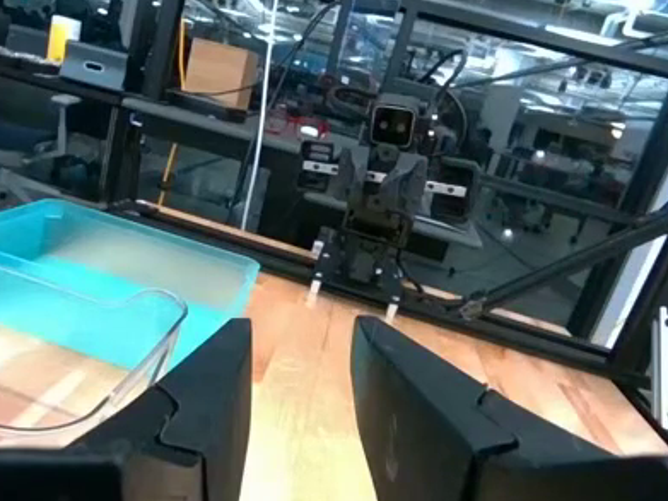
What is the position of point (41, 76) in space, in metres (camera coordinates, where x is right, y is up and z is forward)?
(-1.022, 0.612, 1.804)

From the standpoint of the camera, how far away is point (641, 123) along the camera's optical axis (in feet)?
11.574

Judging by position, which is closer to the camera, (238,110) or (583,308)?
(238,110)

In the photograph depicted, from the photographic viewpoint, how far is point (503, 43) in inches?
137.33

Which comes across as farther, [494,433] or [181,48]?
[181,48]

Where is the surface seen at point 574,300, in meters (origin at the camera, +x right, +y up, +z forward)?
(1.556, -0.325, 3.888)

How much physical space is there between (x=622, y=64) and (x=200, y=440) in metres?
3.917

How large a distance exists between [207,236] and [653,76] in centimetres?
348.6

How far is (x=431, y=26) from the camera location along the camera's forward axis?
11.518ft

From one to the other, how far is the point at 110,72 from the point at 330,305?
4.757 feet

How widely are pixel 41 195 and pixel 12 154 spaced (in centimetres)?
30.3

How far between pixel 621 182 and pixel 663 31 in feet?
2.841

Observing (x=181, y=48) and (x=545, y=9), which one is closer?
(x=181, y=48)

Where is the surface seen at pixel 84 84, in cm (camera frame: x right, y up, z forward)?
(-85.6, 57.0, 179.2)

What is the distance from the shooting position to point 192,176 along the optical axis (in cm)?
251.6

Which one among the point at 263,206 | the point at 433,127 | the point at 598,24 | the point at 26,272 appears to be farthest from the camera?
the point at 598,24

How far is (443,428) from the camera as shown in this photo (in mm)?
68

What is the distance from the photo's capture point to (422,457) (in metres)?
0.074

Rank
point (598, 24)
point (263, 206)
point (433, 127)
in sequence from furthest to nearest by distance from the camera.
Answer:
1. point (598, 24)
2. point (263, 206)
3. point (433, 127)

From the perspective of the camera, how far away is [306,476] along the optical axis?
381 millimetres

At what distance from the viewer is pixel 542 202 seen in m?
3.599

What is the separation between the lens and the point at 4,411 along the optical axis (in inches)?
12.97

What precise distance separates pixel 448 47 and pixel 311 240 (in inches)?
110.84
